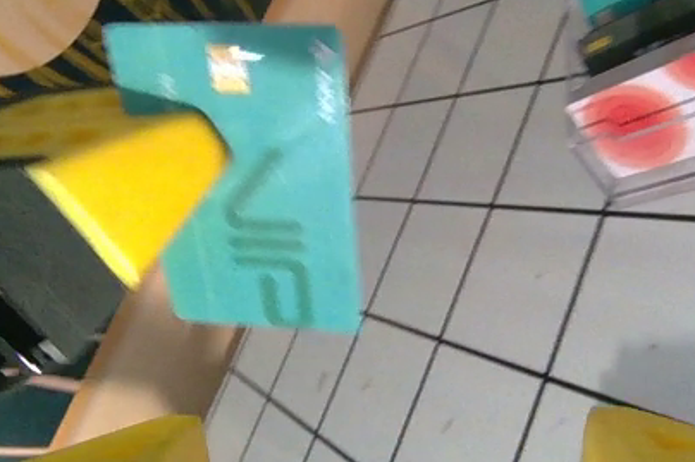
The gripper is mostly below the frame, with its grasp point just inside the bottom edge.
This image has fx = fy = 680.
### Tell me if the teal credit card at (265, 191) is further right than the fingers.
No.

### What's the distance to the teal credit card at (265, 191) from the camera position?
0.165 metres.

